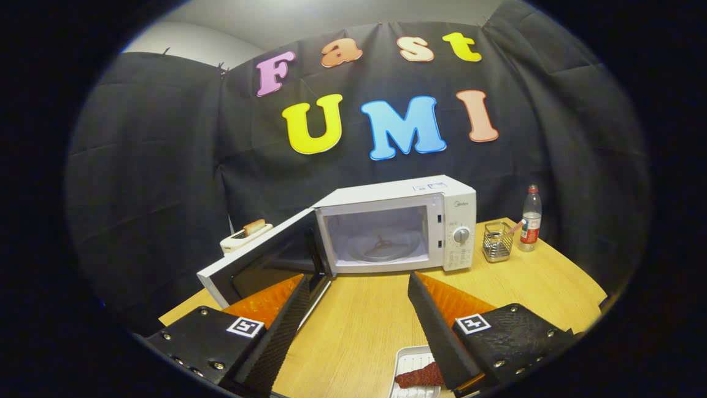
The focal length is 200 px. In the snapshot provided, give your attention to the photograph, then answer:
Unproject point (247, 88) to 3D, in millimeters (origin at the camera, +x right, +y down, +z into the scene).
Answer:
(-629, -737, 884)

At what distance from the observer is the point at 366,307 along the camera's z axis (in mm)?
380

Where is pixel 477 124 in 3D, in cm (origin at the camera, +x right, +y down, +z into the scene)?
(55.8, -38.8, 72.7)

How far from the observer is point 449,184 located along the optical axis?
481 mm

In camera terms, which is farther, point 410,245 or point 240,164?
point 240,164

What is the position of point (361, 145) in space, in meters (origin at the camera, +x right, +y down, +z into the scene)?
(0.033, -0.272, 0.858)

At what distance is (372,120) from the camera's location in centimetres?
82.4

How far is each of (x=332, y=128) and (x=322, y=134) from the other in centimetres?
5.8

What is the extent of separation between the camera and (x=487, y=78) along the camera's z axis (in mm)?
649

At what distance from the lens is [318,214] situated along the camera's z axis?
47.8cm

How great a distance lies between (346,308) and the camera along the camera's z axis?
15.18 inches

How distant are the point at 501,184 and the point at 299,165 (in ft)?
3.13

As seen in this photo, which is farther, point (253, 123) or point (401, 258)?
point (253, 123)

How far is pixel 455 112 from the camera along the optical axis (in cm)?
74.1

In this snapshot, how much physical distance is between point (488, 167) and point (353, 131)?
2.104 feet

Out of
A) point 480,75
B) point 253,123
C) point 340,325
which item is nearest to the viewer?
point 340,325

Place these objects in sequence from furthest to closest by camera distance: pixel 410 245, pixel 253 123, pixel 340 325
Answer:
1. pixel 253 123
2. pixel 410 245
3. pixel 340 325

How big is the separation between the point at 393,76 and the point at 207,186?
1114 mm

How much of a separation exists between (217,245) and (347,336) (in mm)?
904

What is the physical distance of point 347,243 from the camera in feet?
1.96

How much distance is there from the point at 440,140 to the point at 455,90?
1.016ft

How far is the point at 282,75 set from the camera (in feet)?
2.82
